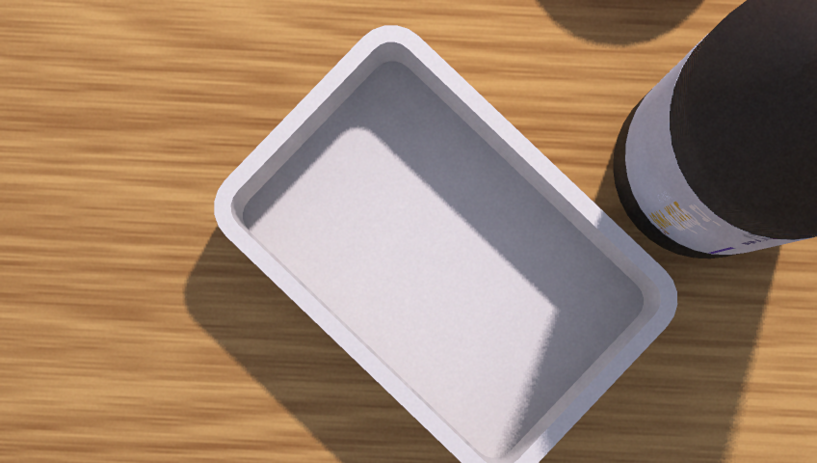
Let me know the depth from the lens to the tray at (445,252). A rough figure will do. 69 cm
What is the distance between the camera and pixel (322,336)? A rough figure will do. 69 cm
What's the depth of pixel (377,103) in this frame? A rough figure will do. 69 cm
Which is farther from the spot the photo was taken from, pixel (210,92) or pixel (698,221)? pixel (210,92)
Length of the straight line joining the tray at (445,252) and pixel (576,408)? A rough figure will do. 9 cm
